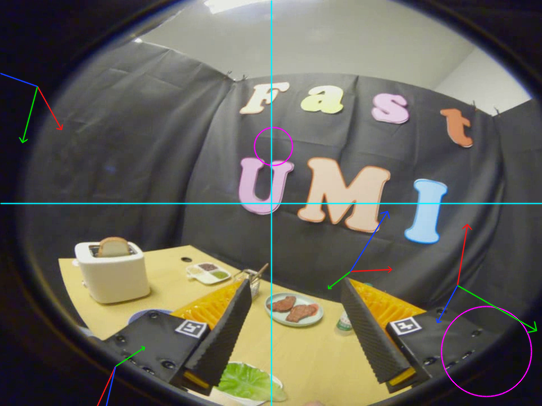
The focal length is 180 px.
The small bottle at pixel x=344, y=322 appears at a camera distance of 38.4 centimeters.
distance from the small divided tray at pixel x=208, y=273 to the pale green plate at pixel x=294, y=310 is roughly 39.3 centimeters
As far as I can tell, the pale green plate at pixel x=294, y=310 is 51.8 centimeters from the camera.
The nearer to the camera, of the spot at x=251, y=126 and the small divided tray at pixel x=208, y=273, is the small divided tray at pixel x=208, y=273.
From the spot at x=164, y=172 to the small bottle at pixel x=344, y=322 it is 116.7 centimeters.
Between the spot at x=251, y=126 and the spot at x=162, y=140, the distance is 54.1 centimeters.
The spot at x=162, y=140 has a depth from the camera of 88.8 centimeters.
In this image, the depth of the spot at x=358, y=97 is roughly 73.1 centimeters.
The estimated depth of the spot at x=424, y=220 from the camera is 57.9 centimeters.
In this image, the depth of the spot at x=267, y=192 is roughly 90.5 centimeters.
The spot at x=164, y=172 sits 95.1 centimeters from the camera.
